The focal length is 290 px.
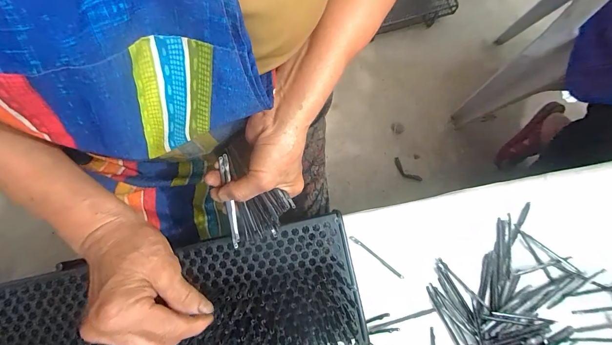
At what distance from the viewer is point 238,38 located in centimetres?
16.9

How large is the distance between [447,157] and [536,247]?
0.60 meters

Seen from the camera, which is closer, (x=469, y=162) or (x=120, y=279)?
(x=120, y=279)

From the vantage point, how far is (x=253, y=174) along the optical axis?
26.9cm

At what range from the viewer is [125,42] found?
0.15 metres

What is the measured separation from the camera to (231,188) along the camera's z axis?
0.28m

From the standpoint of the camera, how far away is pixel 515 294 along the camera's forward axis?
0.39 m

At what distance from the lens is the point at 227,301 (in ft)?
1.00

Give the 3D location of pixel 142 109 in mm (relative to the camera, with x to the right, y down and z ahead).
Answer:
(-114, -44, 202)

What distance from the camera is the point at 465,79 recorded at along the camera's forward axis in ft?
3.33

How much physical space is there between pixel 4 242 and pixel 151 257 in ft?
3.68

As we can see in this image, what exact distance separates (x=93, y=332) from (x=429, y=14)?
1.27m

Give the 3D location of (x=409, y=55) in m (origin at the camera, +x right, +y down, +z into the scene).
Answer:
(0.382, -0.431, 1.068)

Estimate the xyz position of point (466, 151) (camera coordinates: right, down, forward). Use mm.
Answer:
(526, -68, 951)

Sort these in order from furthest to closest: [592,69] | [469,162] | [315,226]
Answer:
1. [469,162]
2. [592,69]
3. [315,226]

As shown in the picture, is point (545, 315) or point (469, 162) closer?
point (545, 315)

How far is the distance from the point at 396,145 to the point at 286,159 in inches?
31.20

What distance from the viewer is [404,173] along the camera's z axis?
96.9cm

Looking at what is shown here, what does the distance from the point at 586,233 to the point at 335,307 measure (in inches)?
14.26

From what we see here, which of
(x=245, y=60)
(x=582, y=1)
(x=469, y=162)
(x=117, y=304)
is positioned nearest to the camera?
(x=245, y=60)

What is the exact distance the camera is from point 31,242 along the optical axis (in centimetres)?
95.6

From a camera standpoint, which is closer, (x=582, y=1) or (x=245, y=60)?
(x=245, y=60)
